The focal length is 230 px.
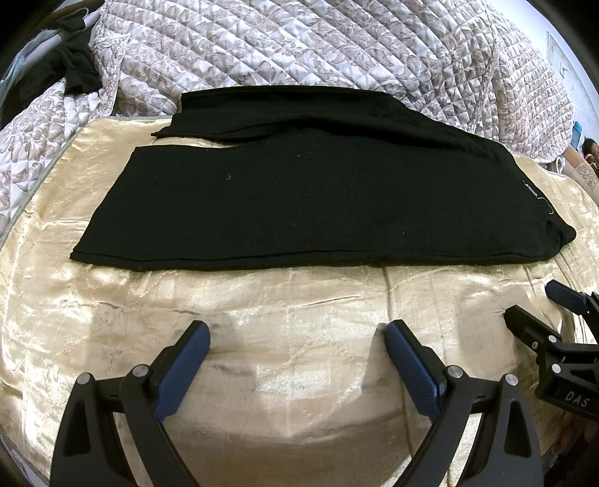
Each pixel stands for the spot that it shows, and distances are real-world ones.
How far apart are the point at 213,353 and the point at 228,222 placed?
0.294ft

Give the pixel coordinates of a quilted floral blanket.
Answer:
(337, 45)

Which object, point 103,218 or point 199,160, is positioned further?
point 199,160

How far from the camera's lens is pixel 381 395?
85mm

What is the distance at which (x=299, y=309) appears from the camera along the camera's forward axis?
11.3 centimetres

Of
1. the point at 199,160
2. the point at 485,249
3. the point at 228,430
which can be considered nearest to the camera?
the point at 228,430

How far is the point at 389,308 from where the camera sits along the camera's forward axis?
112mm

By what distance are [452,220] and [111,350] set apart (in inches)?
10.06

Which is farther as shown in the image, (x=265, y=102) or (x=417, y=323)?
(x=265, y=102)

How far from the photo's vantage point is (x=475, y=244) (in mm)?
140

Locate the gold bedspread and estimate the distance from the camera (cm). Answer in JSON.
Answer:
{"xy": [300, 318], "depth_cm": 11.0}

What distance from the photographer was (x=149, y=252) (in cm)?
13.5

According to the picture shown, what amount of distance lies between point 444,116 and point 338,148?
36.5cm

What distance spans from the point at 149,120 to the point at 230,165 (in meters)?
0.232

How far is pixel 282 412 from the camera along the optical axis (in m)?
0.082

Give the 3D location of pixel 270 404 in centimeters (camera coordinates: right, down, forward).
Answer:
(-1.1, 6.3, 8.4)

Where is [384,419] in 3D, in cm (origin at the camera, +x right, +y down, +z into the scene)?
(3.9, 7.2, 7.7)

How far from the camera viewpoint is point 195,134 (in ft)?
0.776

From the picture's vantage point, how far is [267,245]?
0.449 feet
